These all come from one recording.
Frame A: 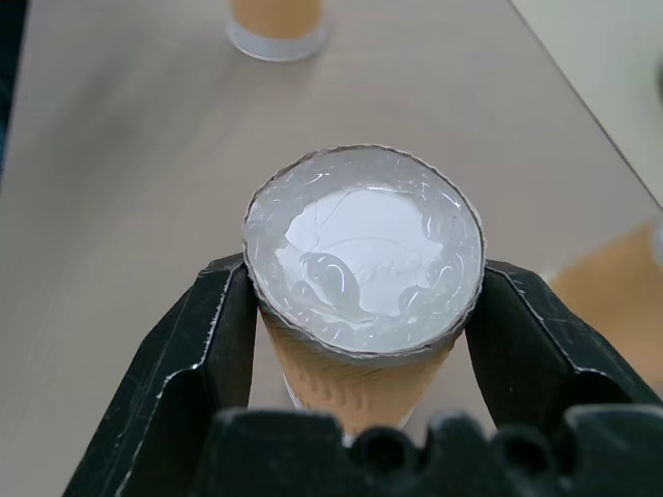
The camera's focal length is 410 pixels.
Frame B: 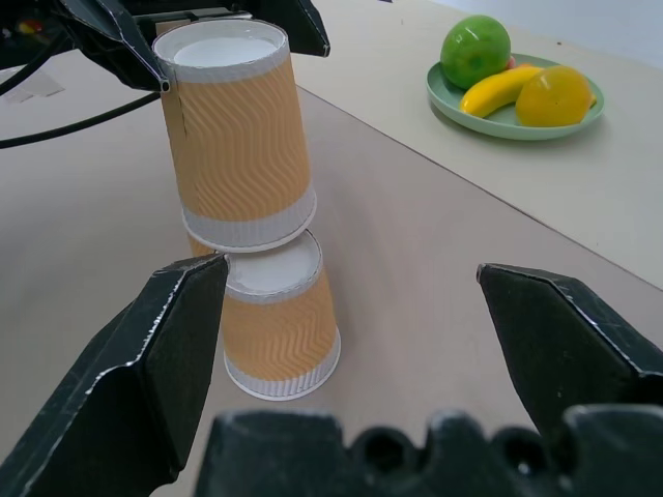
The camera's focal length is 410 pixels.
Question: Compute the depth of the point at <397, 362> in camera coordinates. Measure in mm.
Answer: 258

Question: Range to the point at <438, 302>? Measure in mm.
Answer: 289

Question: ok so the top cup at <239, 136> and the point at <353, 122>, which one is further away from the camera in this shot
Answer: point at <353, 122>

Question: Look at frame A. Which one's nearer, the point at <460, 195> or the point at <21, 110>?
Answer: point at <460, 195>

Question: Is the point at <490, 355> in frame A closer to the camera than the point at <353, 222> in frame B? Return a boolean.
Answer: true

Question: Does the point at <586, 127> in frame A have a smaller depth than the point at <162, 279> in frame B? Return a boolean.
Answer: false

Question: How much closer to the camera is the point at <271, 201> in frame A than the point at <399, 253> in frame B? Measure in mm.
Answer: 225

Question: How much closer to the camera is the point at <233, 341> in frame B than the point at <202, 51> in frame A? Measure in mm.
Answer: 95

